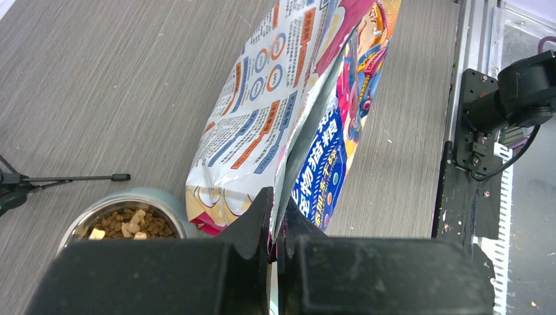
depth of the surface at (473, 218)
Answer: 45.6 centimeters
How far off is the surface at (473, 218) from the surface at (94, 225)?
Answer: 54.4 centimeters
Tell which is farther away: the surface at (240, 24) or the surface at (536, 70).
Answer: The surface at (240, 24)
Not the pixel distance, the real one: how far is the surface at (18, 266) from the surface at (240, 24)?
Answer: 45.0 centimeters
What depth would a depth sensor at the camera report for the surface at (73, 197)?
Answer: 36.0 centimeters
How far off is the surface at (406, 20) from whoever took this picture?
Answer: 54.6 centimeters
what is distance of the surface at (18, 266) to the camera
Answer: 33.1 centimeters
From where this photo was taken, how far away is the surface at (94, 225)?
Answer: 32.2 centimeters
